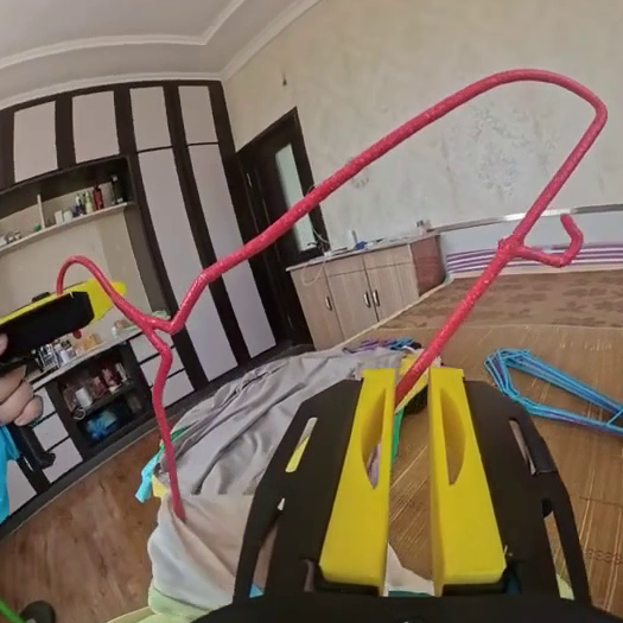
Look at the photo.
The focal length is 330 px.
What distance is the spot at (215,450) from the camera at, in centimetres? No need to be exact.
79
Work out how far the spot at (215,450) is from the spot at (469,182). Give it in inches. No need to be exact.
89
